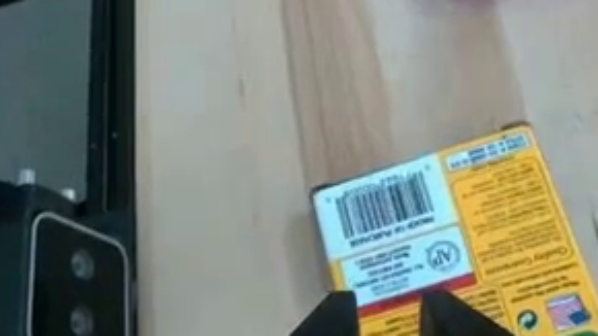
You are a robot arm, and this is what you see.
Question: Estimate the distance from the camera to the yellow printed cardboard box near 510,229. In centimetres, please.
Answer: 19 cm

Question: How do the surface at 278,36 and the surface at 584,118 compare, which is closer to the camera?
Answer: the surface at 584,118

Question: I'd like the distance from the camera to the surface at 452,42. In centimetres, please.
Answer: 24 cm

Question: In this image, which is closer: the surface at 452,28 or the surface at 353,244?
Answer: the surface at 353,244

